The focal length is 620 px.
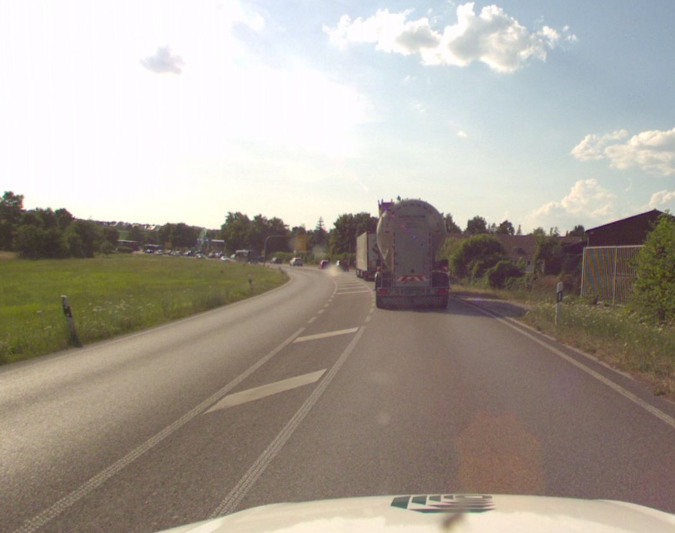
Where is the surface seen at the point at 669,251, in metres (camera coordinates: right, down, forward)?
(8.42, -0.37, 14.44)

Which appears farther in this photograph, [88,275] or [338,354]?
[88,275]

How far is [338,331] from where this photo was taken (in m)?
14.4

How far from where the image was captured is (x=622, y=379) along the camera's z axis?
24.8 ft

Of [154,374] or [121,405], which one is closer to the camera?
[121,405]

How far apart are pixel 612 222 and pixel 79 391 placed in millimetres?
57291

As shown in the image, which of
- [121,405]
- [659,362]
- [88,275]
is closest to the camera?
[121,405]

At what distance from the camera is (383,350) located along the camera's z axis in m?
11.0

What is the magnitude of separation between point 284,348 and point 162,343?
322cm

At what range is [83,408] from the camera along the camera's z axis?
735cm

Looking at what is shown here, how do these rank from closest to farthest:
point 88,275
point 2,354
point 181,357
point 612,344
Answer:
point 612,344
point 181,357
point 2,354
point 88,275

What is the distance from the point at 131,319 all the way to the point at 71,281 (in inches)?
1528

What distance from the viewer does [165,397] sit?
7.72 metres

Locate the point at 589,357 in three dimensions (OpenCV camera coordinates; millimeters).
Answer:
(4120, 1468, 9495)

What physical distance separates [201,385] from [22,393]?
2127 millimetres

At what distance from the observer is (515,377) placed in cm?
798

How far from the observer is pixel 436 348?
10996 millimetres

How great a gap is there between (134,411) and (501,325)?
10187 mm

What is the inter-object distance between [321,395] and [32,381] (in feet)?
15.0

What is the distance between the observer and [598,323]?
1190 cm

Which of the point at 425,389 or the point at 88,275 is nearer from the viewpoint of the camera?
the point at 425,389

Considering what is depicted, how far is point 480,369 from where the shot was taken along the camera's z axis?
8744 mm

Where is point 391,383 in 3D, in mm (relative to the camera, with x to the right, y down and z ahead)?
(754, 1480, 7948)
